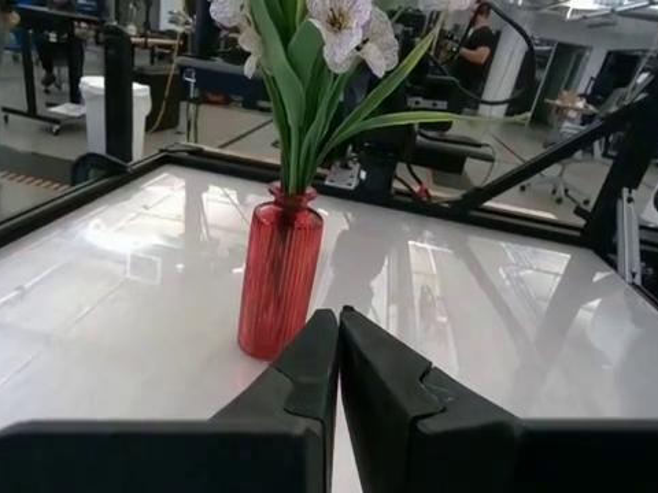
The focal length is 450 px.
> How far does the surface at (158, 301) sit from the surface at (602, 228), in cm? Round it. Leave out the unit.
67
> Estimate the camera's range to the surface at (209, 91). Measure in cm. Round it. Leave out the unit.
110
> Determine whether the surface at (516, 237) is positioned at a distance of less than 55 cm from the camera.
no
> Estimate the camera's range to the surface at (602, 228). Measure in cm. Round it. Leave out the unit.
72
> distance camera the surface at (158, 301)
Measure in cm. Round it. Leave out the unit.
38
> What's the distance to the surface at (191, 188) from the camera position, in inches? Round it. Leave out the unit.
26
